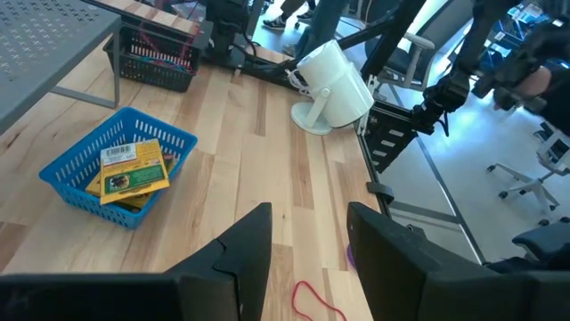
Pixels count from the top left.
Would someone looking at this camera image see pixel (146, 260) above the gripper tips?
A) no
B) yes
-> A
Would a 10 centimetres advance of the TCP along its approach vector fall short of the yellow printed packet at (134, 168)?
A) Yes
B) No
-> A
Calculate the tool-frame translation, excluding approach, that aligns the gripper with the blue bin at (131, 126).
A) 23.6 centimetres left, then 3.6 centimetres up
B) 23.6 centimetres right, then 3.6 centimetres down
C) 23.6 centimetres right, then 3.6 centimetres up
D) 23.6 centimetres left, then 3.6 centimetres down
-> D
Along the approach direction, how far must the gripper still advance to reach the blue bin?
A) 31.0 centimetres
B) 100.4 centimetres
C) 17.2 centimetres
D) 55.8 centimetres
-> A
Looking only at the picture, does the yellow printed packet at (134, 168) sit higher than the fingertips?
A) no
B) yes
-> B
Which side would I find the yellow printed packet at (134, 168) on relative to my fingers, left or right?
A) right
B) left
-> B
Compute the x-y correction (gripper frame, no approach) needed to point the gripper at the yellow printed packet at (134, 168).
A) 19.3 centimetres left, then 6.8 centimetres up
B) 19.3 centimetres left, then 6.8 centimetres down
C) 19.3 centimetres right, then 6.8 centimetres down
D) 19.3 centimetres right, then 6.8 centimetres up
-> B
